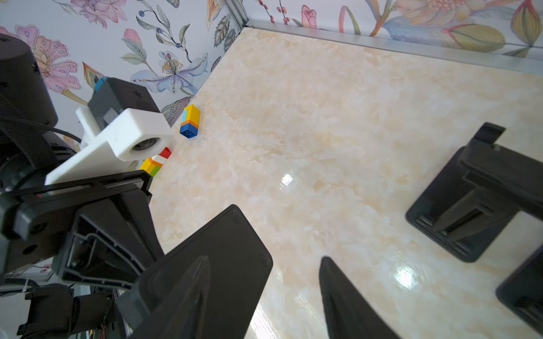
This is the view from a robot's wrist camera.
How far is the black stand at (487, 184) from my fingertips? A rough figure will do. Reply in plain English. I'd put it at 7 in.
